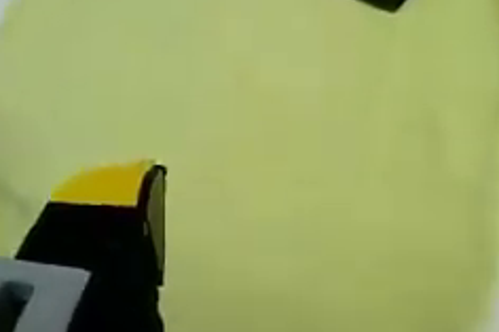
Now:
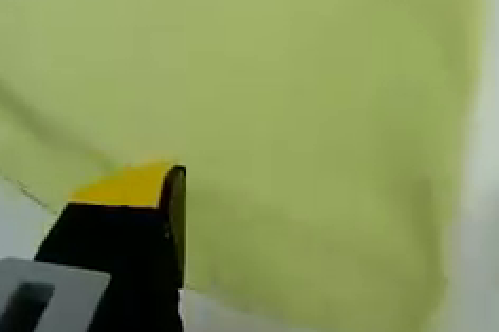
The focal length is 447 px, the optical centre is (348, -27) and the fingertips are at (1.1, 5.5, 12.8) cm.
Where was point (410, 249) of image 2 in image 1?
out of view
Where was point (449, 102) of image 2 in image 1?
[475, 277]
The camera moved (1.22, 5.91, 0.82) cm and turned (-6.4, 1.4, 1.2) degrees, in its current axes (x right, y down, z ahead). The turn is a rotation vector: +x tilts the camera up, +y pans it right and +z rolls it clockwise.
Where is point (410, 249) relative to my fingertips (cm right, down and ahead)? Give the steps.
In image 1: out of view, so can't triangulate
Estimated depth ≈ 11.1 cm
Right of the camera ≈ 1.8 cm
Down from the camera ≈ 8.0 cm
From the fingertips = (right, down, depth) - fingertips = (1.8, 8.0, 11.1) - (1.1, 5.5, 12.8) = (0.7, 2.5, -1.7) cm
Would closing now pinch that exact spot? no
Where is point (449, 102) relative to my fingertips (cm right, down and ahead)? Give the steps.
In image 1: (475, 277)
Lens distortion: too large to triangulate
Estimated depth ≈ 13.5 cm
Right of the camera ≈ 3.2 cm
Down from the camera ≈ 4.1 cm
From the fingertips = (right, down, depth) - fingertips = (3.2, 4.1, 13.5) - (1.1, 5.5, 12.8) = (2.1, -1.4, 0.7) cm
Would closing now pinch that exact spot? maybe
